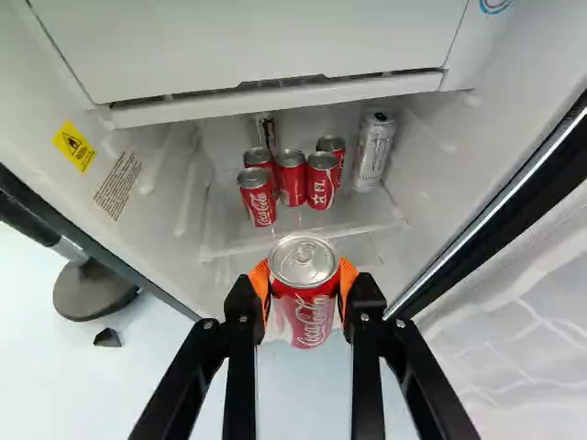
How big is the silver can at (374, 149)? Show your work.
Actual span ≈ 15.1 cm
Edges: (367, 190), (381, 109)
Span in the image = √((381 - 367)² + (190 - 109)²) = 82 px
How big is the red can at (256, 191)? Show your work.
Actual span ≈ 10.6 cm
Edges: (251, 168), (264, 226)
Span in the image = √((264 - 251)² + (226 - 168)²) = 59 px
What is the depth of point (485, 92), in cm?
22.9
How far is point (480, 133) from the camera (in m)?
0.246
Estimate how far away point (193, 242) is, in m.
0.370
